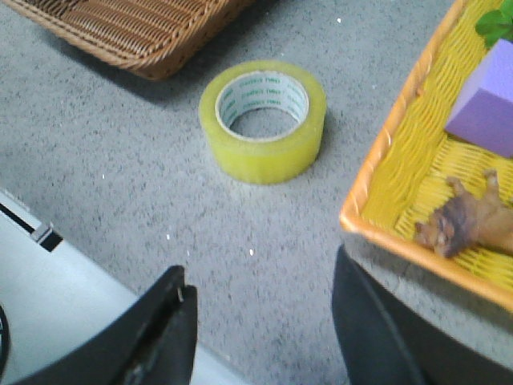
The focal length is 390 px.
If I poke the bright yellow woven basket at (x=399, y=186) on its right side, will it slide toward the centre of the photo?

yes

Starting from the middle of the photo, should the arm slide right or left to touch the purple block at (x=482, y=115)?

right

Counting the tape at (x=250, y=86) and the purple block at (x=482, y=115), how many lie further left in the image than the purple block at (x=482, y=115): none or one?

one

